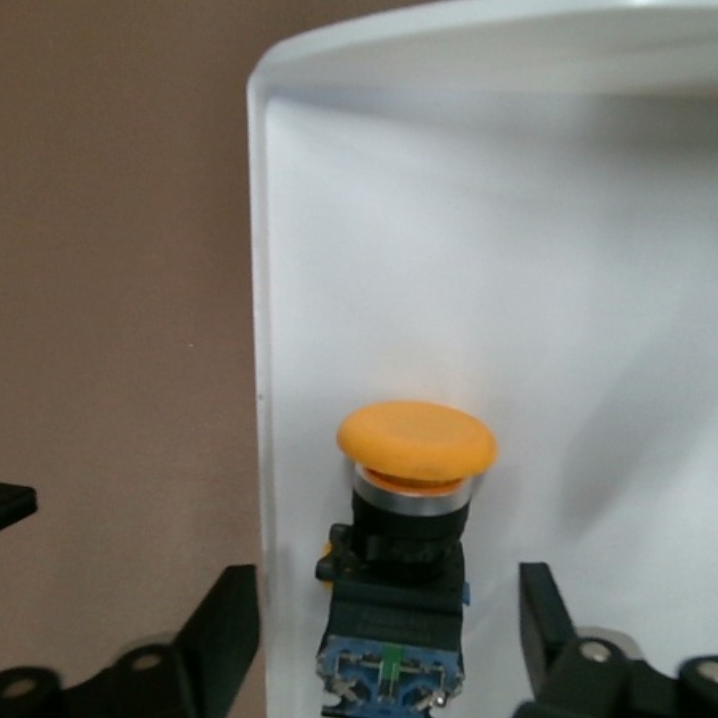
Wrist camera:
Give the sideways, vertical and forward/back distances from the fingertips to the white tray seen at (682,295). Answer in mm. Reply in plain English. -> 79 mm to the right, 77 mm up and 9 mm forward to reach the white tray seen at (682,295).
